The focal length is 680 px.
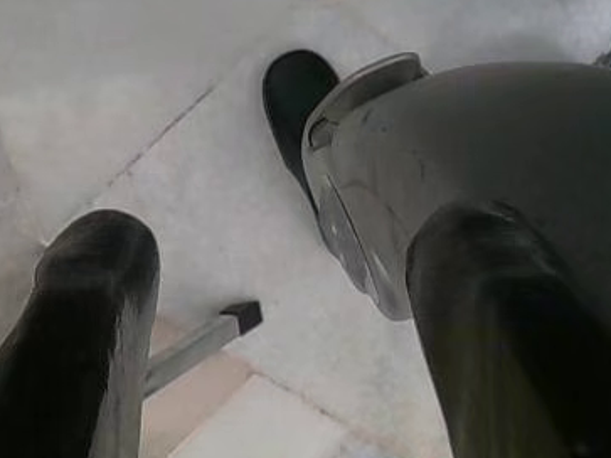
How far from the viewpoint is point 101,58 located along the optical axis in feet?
1.818

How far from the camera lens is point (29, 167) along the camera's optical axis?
56.9 cm

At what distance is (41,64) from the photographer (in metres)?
0.551

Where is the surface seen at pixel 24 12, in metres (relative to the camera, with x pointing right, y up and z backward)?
(-0.234, 0.181, -0.541)

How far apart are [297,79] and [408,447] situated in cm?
35.7

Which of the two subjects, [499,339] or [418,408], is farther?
[418,408]

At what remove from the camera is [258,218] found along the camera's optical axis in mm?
594

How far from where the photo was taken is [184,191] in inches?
22.98

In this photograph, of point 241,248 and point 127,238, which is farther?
point 241,248

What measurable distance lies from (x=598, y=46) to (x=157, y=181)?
1.271ft

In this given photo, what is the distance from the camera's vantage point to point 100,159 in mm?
572

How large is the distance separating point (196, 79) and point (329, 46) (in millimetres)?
115

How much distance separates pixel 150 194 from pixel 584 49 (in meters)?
0.386

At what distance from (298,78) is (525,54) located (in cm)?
19.3

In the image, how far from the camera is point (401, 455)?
655 mm

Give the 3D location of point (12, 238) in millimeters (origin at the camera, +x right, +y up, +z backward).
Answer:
(-260, -9, -580)

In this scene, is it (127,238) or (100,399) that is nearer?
(100,399)

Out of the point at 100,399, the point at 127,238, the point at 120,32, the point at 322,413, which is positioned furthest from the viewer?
the point at 322,413

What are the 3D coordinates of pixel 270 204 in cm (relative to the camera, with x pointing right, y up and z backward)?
(-3.1, 2.1, -59.2)

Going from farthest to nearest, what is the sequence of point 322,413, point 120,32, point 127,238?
point 322,413, point 120,32, point 127,238

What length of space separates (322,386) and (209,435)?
0.115 meters

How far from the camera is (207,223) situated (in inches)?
23.28

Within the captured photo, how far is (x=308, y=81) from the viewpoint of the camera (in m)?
0.554
